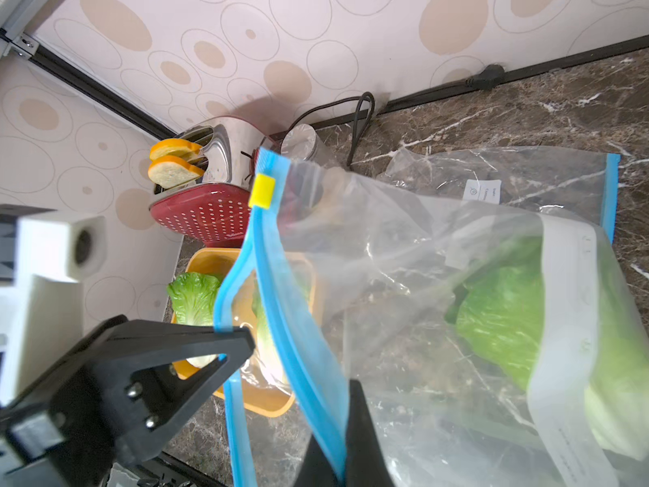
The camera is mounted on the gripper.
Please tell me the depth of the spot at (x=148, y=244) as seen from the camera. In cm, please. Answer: 80 centimeters
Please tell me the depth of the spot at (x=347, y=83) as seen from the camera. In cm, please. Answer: 58 centimeters
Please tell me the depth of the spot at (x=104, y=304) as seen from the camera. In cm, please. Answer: 71 centimeters
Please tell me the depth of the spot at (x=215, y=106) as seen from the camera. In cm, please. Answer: 70 centimeters
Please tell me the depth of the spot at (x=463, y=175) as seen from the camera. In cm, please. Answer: 45 centimeters
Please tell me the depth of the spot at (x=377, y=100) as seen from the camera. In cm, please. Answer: 60 centimeters
